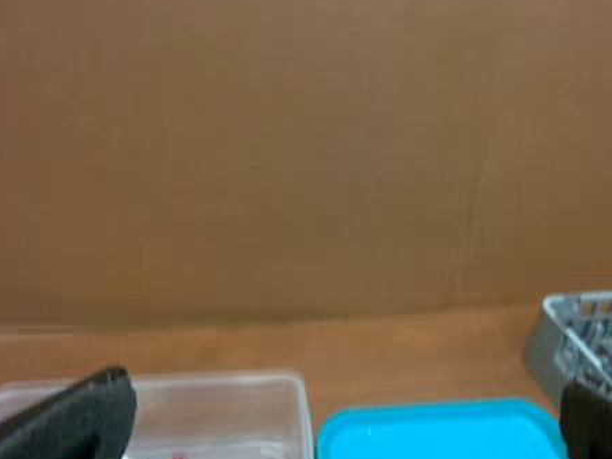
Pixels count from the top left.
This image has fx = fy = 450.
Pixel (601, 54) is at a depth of 22.4 inches.
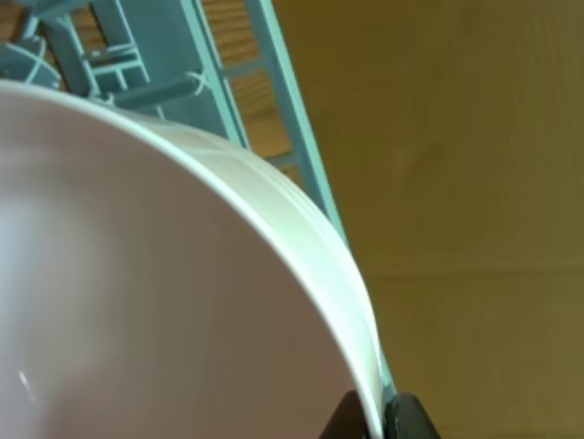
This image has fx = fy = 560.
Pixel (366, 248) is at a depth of 20.1 inches.
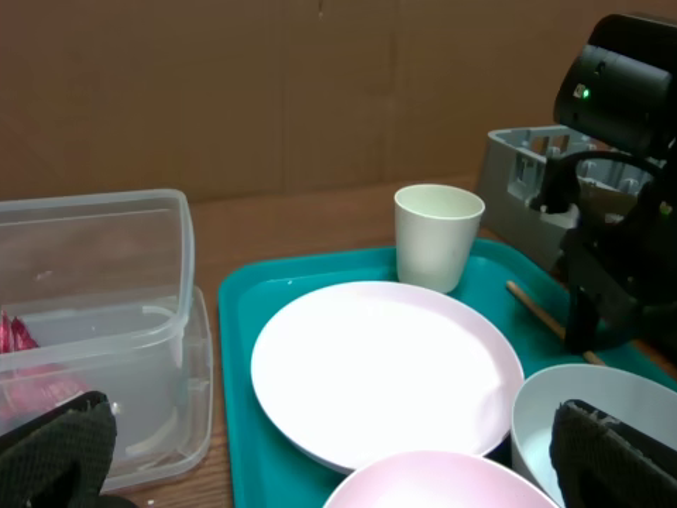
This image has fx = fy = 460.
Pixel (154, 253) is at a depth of 14.9 inches.
